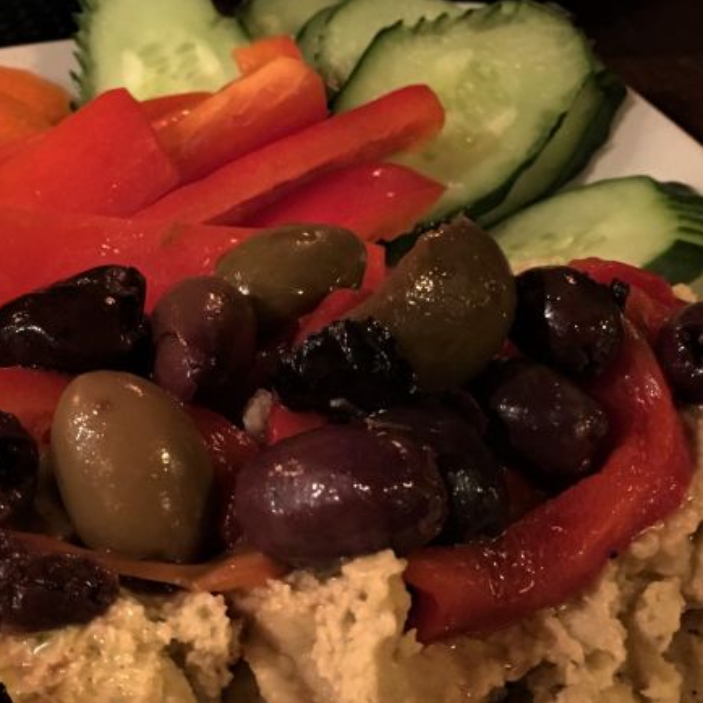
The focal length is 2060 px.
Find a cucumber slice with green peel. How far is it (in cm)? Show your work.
Pixel: (481, 91)
Endpoints: (332, 107), (588, 46)
Size in the image = √((588 − 332)² + (107 − 46)²) = 263 px
Real size ≈ 4.7 cm
Distance = focal length × real size ÷ size in the image = 2060 × 4.7 ÷ 263 = 36.8 cm
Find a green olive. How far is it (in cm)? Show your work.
Pixel: (132, 467)
Endpoints: (83, 374), (182, 561)
Size in the image = √((182 − 83)² + (561 − 374)²) = 212 px
Real size ≈ 2.6 cm
Distance = focal length × real size ÷ size in the image = 2060 × 2.6 ÷ 212 = 25.3 cm
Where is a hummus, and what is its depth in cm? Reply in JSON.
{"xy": [255, 685], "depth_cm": 25.2}
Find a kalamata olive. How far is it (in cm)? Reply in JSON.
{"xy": [4, 579], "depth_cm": 23.8}
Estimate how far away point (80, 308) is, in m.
0.263
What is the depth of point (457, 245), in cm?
26.4
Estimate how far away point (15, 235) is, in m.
0.313
